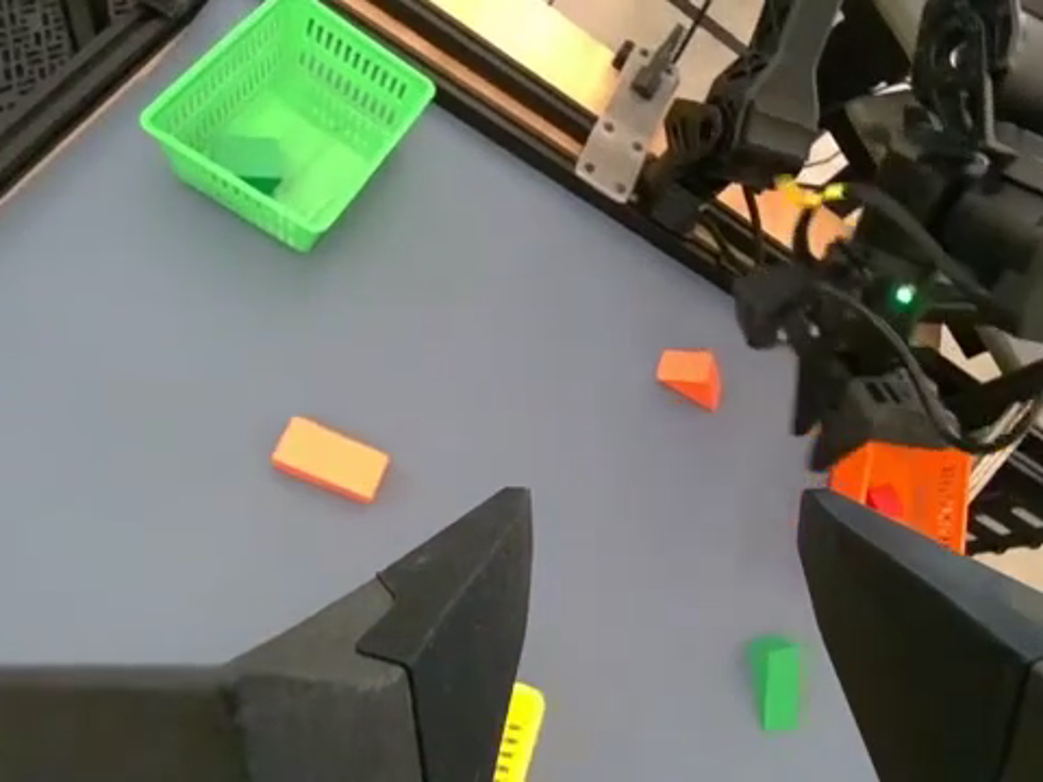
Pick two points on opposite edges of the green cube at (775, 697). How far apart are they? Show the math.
Actual size ~ 6.5 cm
Endpoints: (775, 637), (775, 730)
Size in the image = 730 - 637 = 93 px
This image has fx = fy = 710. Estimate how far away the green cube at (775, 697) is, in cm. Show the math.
Depth = focal length * actual size / size in the image = 710 * 6.5 / 93 = 49.6 cm
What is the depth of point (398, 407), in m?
0.464
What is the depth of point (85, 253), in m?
0.408
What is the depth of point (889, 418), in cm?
37.4
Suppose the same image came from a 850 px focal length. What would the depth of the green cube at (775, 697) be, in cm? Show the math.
Depth = focal length * actual size / size in the image = 850 * 6.5 / 93 = 59.4 cm
